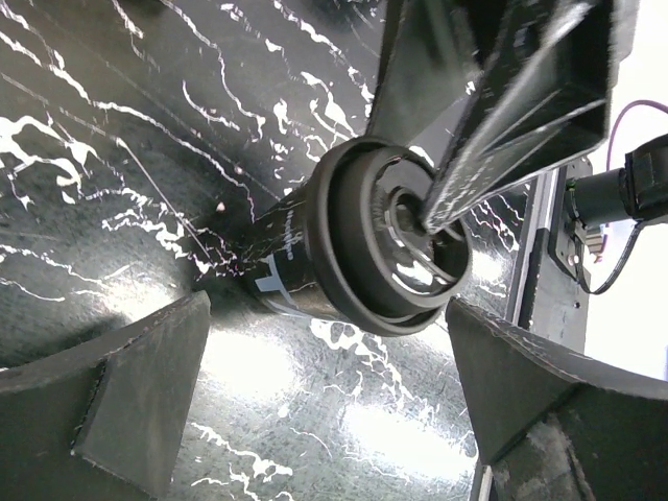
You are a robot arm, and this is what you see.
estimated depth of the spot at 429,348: 33 centimetres
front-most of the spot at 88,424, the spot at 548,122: The spot at 88,424
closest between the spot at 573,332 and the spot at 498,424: The spot at 498,424
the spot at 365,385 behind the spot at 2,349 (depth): 11 centimetres
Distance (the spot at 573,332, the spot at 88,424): 52 centimetres
